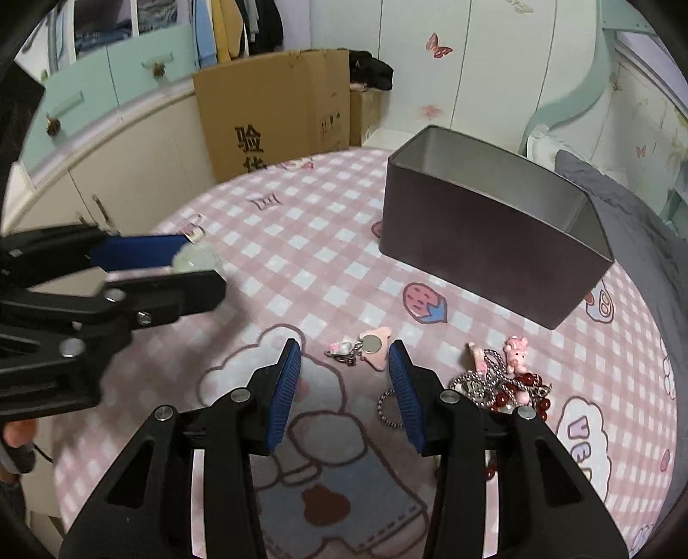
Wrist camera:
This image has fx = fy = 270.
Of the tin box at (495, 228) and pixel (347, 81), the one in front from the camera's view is the tin box at (495, 228).
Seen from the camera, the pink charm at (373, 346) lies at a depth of 5.2 inches.
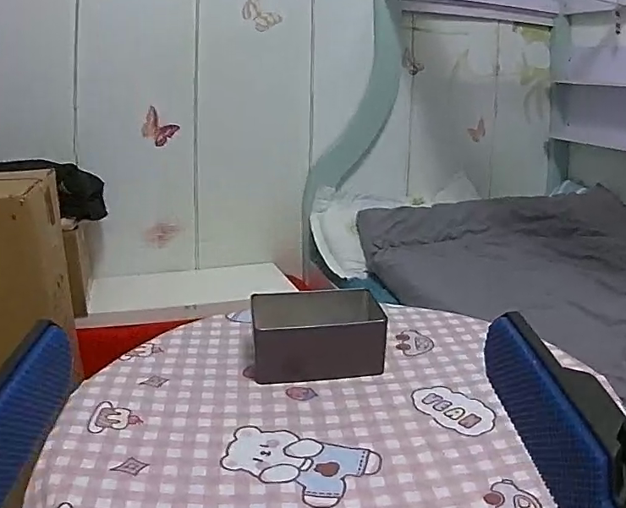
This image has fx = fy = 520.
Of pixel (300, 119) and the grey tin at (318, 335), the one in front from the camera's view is the grey tin at (318, 335).
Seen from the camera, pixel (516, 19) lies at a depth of 73.6 inches.
